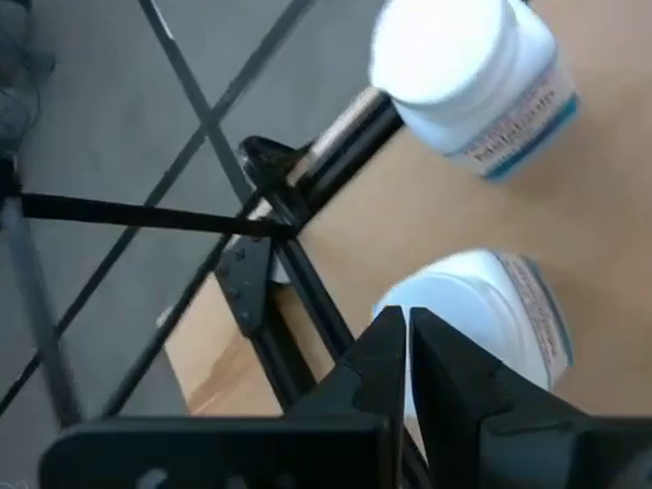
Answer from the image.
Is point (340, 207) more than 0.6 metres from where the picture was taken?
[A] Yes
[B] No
[B]
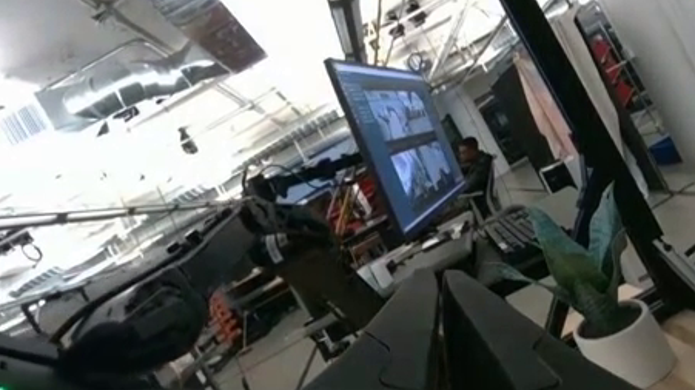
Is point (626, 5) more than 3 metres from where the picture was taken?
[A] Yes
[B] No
[A]
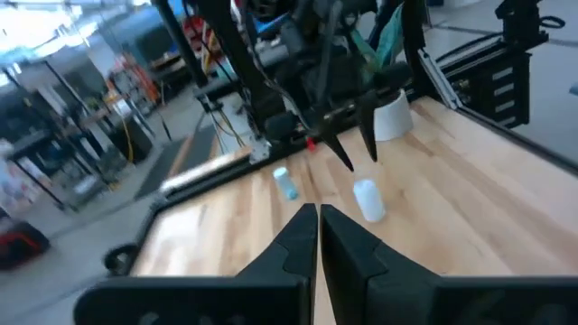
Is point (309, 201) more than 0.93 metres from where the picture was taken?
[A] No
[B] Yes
[A]
